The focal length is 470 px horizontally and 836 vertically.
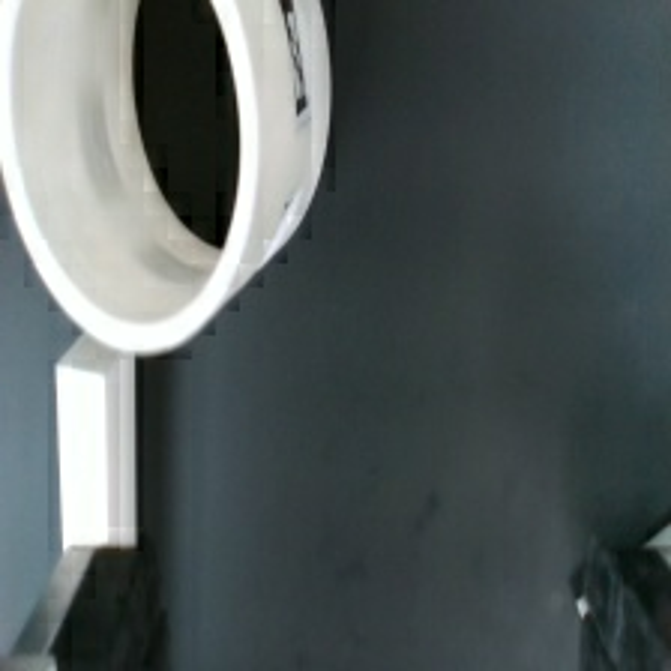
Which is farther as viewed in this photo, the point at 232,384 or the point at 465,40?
the point at 232,384

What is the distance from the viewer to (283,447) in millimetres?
237

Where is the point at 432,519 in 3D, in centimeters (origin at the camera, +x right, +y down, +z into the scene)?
(4.8, 5.5, 24.3)

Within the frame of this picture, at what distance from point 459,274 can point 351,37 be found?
77 millimetres

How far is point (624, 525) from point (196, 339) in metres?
0.221

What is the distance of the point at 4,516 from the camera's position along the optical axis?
0.808 ft

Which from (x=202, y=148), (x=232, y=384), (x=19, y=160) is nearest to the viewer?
(x=19, y=160)

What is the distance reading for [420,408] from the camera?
0.232 metres

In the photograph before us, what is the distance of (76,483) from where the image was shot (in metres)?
0.214

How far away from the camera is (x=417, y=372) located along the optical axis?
0.229m

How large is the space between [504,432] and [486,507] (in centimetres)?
2.5

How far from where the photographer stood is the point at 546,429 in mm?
233

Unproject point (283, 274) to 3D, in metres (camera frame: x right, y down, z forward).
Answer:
(-0.027, -0.015, 0.221)

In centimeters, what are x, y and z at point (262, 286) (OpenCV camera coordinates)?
(-3.7, -1.2, 22.2)

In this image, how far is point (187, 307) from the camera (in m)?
0.119

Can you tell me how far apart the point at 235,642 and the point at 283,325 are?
0.350 ft

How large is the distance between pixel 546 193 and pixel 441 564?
11.6 cm

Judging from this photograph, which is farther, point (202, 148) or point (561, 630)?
point (561, 630)

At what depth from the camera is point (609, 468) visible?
0.237 meters

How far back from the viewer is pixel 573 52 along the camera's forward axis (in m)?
0.202

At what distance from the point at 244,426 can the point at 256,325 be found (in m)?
0.031

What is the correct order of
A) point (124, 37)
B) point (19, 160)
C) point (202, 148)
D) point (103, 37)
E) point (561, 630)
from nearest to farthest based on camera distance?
point (19, 160) < point (103, 37) < point (124, 37) < point (202, 148) < point (561, 630)
